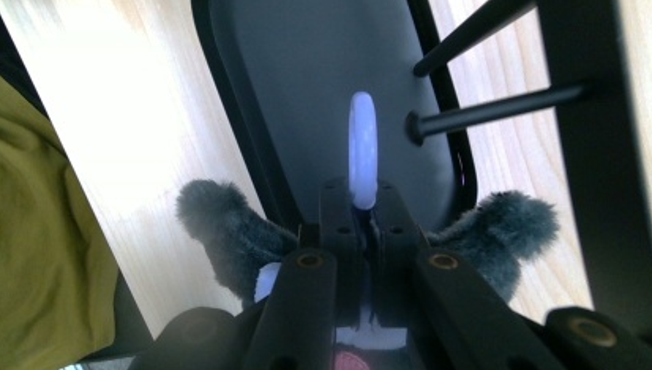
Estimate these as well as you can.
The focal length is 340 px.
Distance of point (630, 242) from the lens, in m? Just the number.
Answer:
0.08
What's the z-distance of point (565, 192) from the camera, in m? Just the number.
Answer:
0.27
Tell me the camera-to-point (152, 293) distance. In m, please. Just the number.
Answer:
0.31
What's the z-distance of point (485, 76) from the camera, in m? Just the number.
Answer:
0.26
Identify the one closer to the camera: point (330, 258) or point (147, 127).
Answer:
point (330, 258)
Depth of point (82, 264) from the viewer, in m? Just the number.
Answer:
0.36
